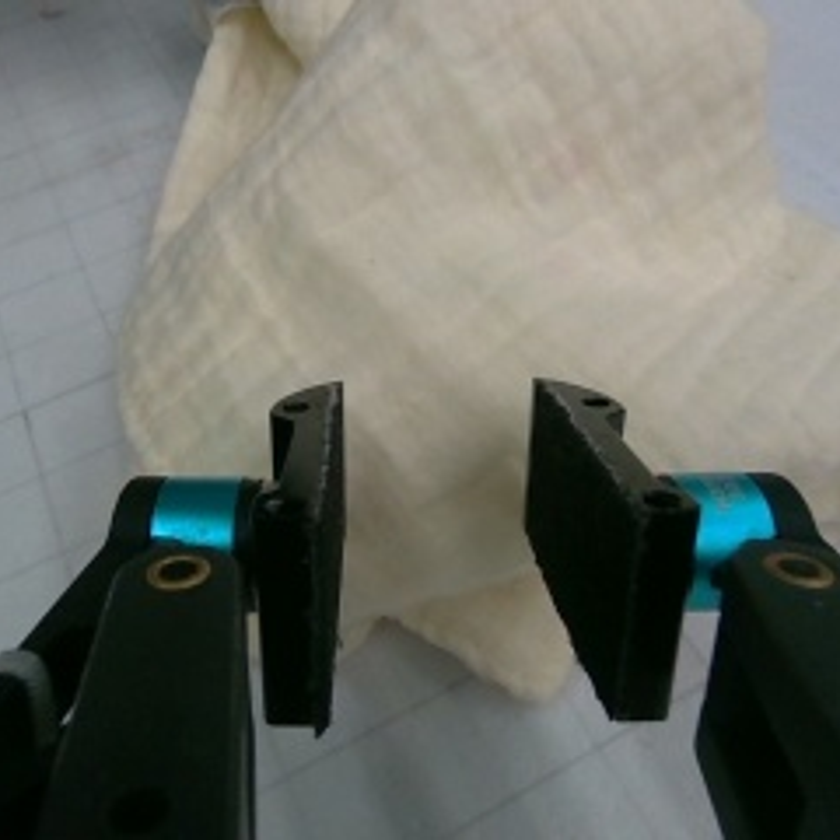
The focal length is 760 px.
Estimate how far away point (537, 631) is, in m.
0.131
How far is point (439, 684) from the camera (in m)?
0.129
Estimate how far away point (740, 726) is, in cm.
6.5
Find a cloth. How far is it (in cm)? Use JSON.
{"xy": [600, 225], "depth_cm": 17.0}
